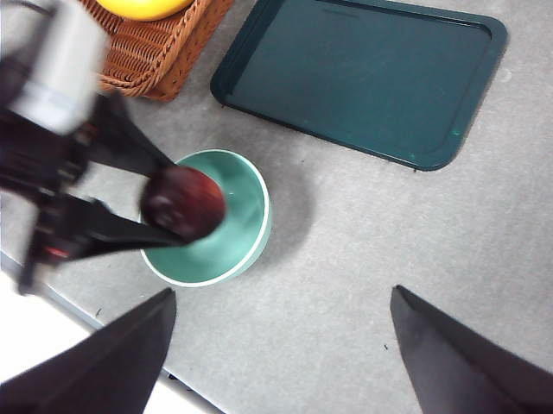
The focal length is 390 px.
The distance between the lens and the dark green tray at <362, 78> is 39 cm.
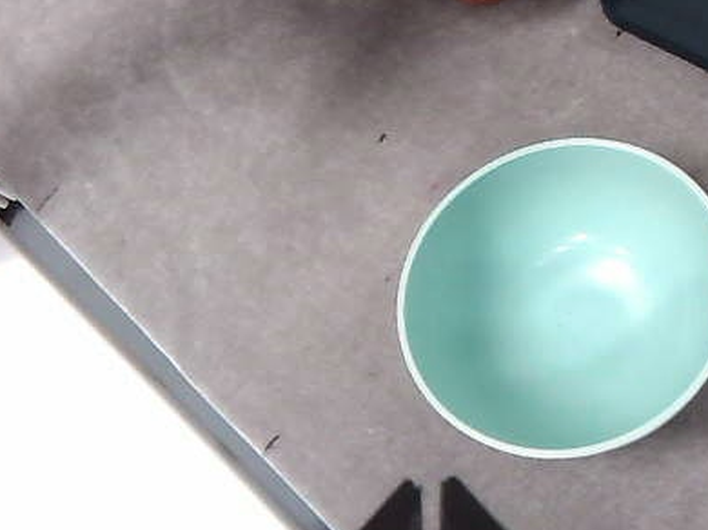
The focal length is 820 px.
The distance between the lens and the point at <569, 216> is 33 cm.
